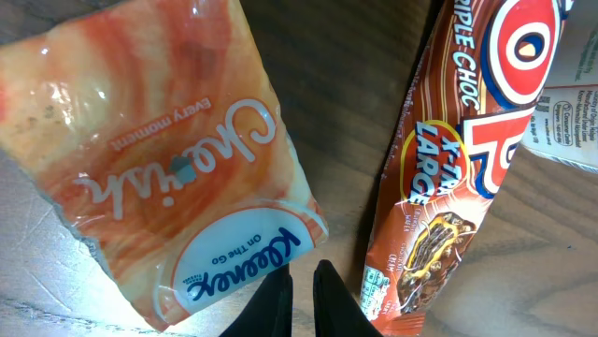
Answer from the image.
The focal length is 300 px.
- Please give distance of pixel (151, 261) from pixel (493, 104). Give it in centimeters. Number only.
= 10.6
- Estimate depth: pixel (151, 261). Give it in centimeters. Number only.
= 7.2
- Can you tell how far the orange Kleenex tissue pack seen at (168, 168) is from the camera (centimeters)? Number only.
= 6.9
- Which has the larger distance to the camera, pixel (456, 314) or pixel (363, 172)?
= pixel (456, 314)
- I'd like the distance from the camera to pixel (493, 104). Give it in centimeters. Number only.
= 9.3
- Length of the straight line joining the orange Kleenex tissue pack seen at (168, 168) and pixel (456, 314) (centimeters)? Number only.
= 17.3
